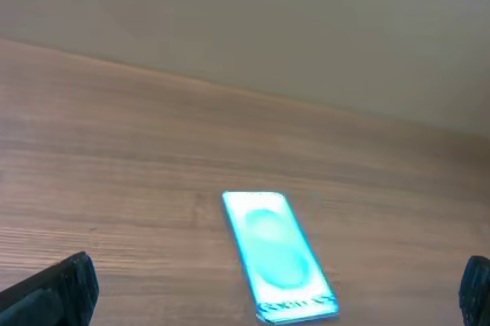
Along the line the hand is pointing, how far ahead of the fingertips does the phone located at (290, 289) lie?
Approximately 152 millimetres.
